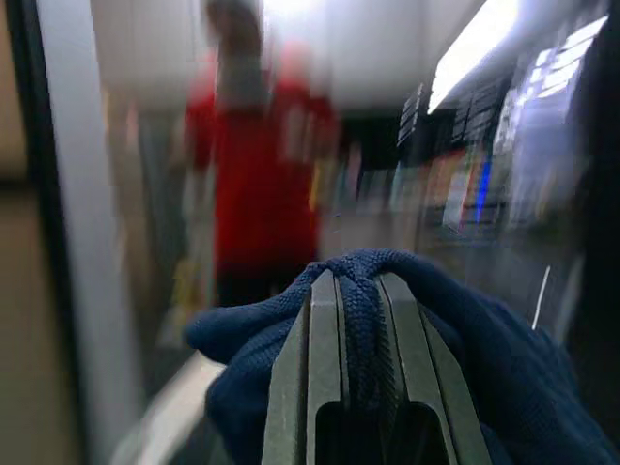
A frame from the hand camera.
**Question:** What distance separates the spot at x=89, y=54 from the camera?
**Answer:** 41.5 inches

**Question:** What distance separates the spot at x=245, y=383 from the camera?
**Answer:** 3.8 inches

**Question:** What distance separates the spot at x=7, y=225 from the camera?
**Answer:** 33.6 inches

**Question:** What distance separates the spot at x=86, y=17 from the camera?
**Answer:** 41.4 inches

